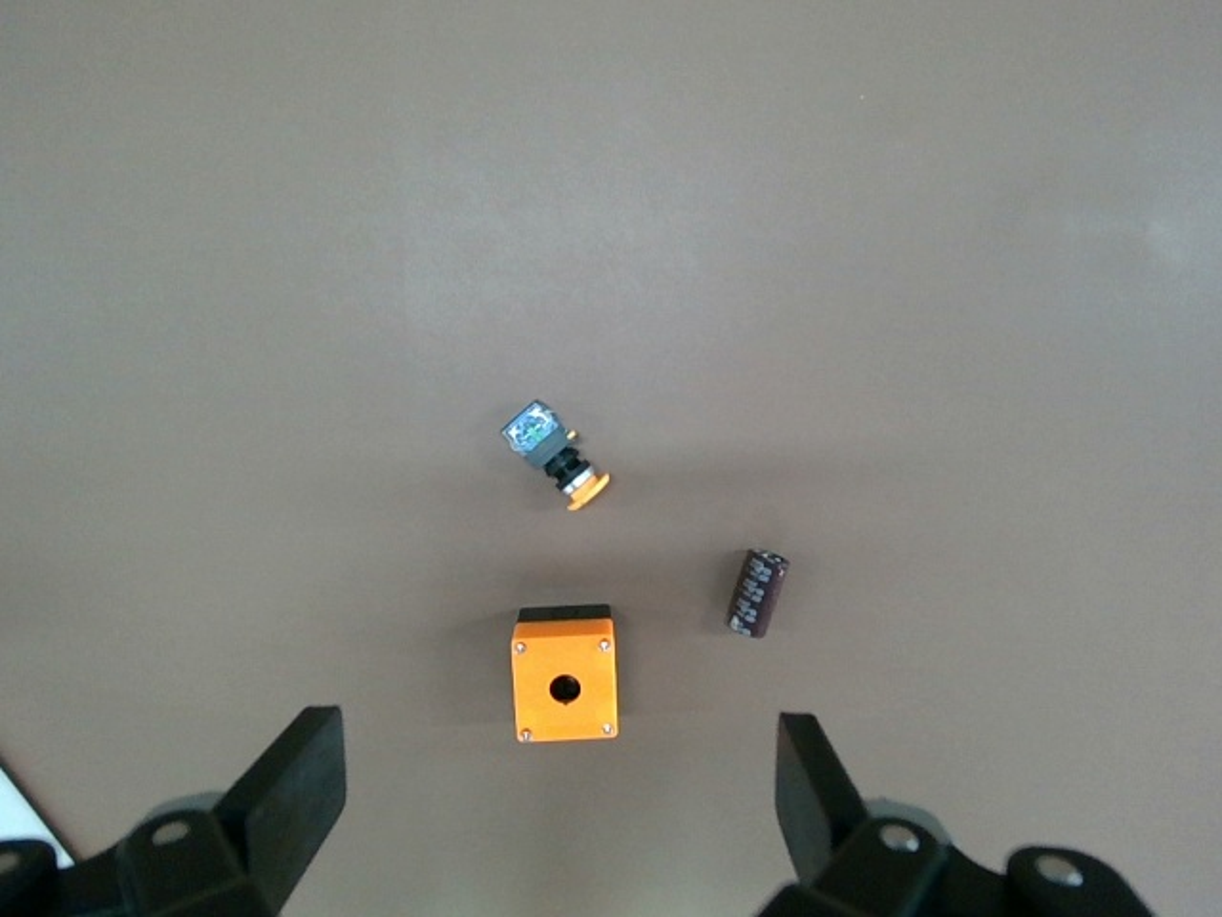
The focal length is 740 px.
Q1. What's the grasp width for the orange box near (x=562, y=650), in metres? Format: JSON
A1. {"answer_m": 0.07}

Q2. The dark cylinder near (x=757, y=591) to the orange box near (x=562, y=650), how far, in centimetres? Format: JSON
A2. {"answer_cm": 15}

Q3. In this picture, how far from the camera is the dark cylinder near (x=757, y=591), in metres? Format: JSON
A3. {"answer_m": 0.55}

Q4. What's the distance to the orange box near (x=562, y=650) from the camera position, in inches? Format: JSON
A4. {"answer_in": 20}

